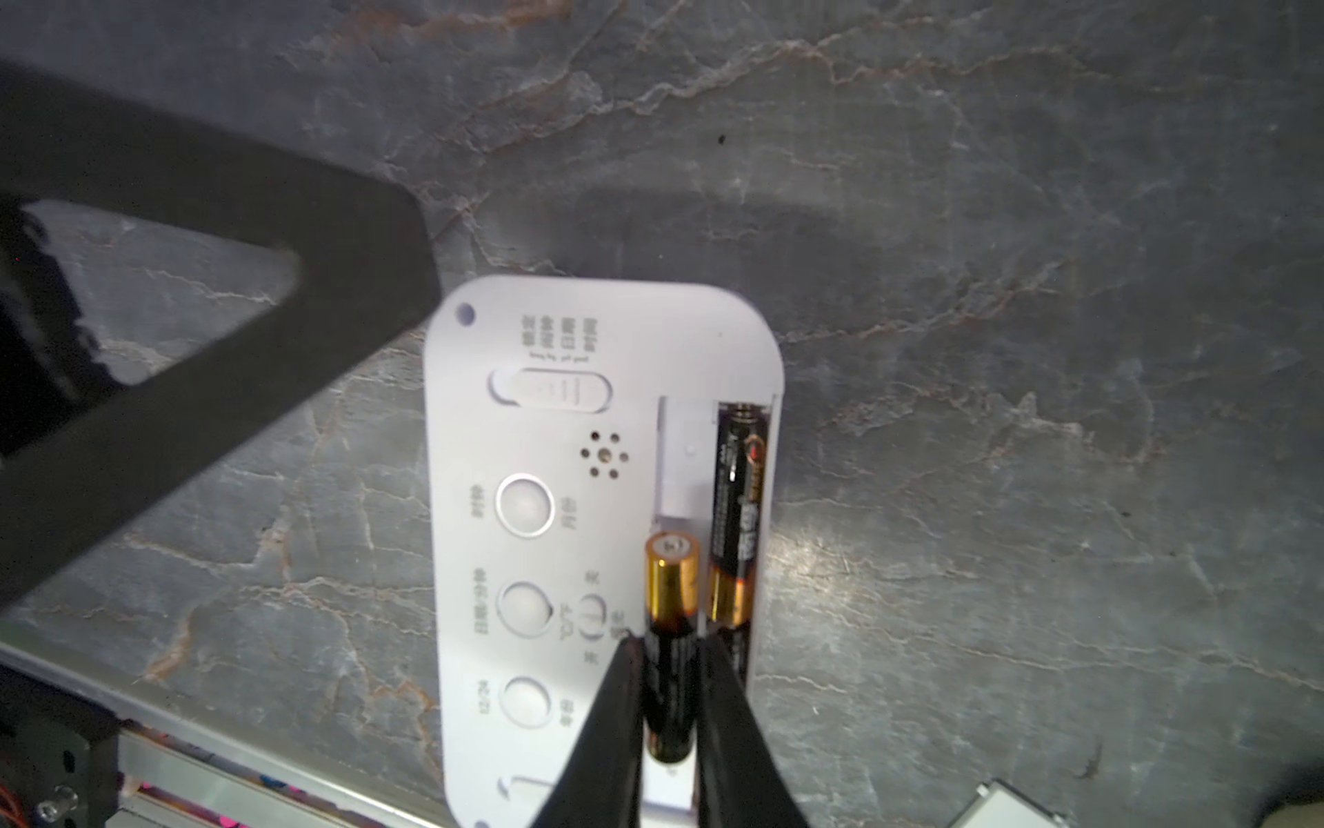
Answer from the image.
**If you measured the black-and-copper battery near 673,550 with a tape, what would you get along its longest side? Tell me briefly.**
Around 4.2 cm long.

